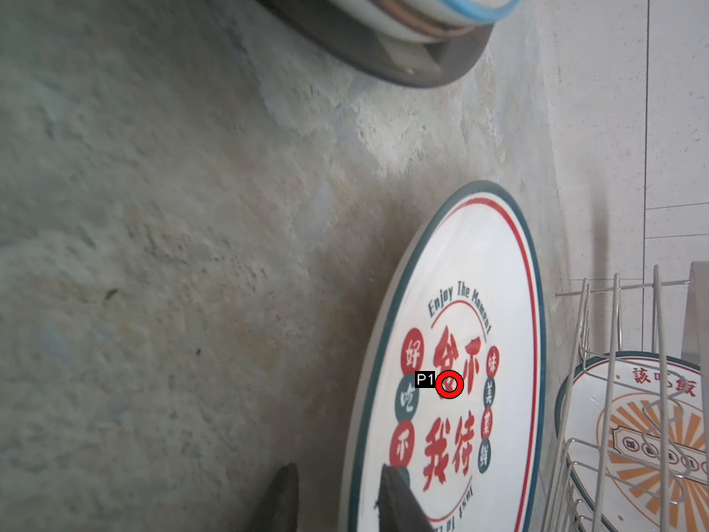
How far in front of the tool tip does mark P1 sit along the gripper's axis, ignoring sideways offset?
Close to 6.3 centimetres.

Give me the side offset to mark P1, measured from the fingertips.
It's 5.3 centimetres right.

